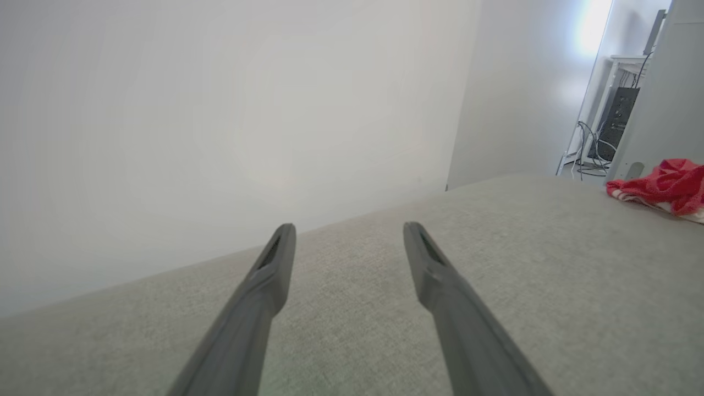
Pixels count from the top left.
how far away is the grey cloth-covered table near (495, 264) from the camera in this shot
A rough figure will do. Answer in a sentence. That's 0.21 metres.
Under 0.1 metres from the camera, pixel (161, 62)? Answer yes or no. No.
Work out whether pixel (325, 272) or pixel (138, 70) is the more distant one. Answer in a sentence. Pixel (138, 70) is further.
